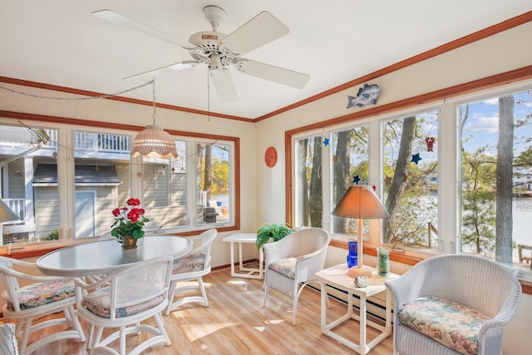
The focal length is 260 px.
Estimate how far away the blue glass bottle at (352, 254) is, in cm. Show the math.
Edges: (352, 240), (352, 267)
True size ≈ 26.3 cm
Size in pixels = 267 - 240 = 27 px
Distance from the camera = focal length · true size / size in pixels = 260 · 26.3 / 27 = 253.3 cm
